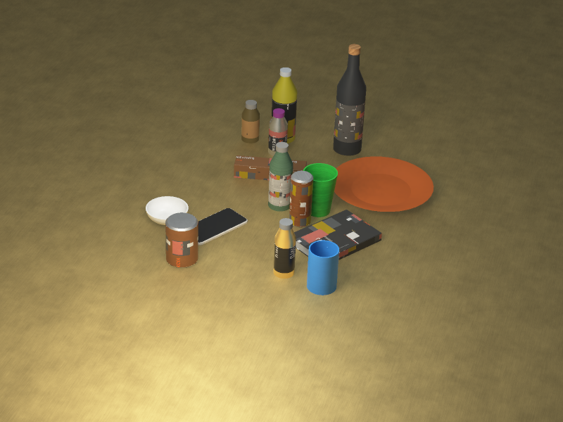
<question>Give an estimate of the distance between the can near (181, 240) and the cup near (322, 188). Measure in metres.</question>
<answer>0.39</answer>
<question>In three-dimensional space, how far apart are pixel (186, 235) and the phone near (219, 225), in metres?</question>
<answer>0.20</answer>
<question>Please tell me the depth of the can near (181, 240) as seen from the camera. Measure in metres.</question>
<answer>2.94</answer>
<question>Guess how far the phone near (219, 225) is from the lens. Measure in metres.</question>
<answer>3.13</answer>
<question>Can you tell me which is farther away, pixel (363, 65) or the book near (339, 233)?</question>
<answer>pixel (363, 65)</answer>
